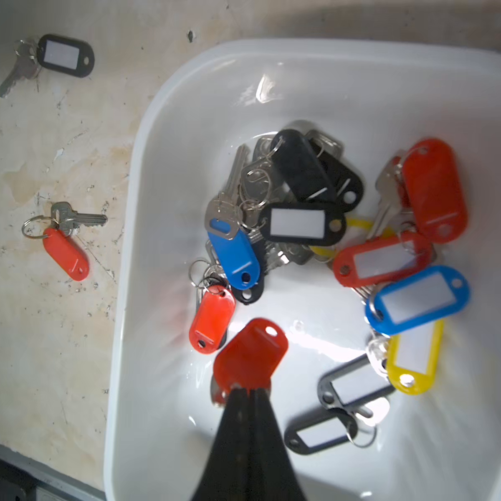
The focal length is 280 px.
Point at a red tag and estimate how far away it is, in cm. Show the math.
Position in the image: (67, 254)
Endpoints: (44, 230), (87, 275)
Size in the image = sqrt((87 - 44)^2 + (275 - 230)^2) = 62 px
True size ≈ 4.7 cm
Depth = focal length * true size / size in the image = 280 * 4.7 / 62 = 21.2 cm
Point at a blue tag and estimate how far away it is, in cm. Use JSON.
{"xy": [432, 294], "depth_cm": 13.9}
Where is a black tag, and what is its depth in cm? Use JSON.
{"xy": [64, 54], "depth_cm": 19.9}
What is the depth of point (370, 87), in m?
0.11
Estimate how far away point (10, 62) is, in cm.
21.4
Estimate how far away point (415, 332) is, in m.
0.15
